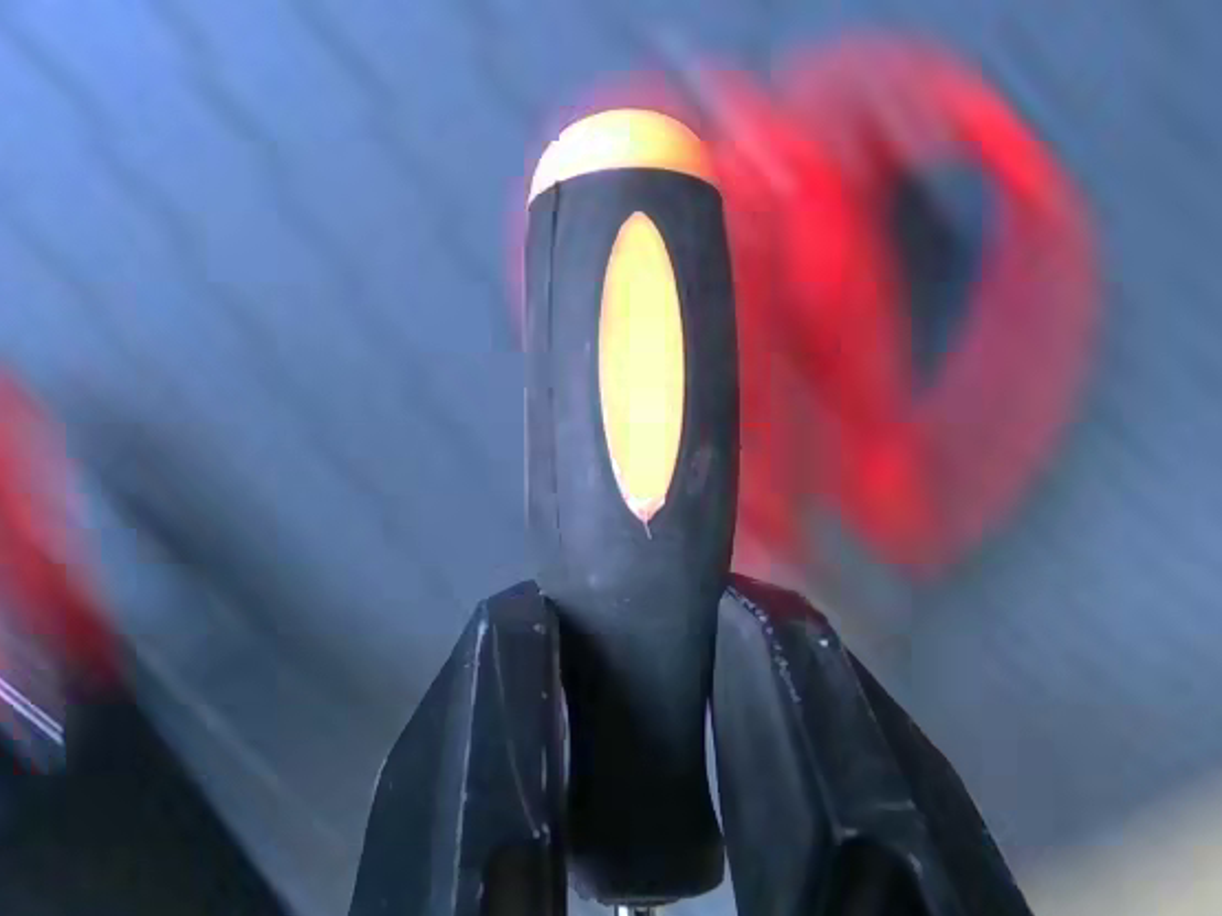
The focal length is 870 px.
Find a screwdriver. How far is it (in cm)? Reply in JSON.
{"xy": [628, 505], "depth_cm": 8.9}
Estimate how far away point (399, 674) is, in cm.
22.5
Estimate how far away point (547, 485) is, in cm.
9.4
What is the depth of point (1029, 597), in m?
0.226
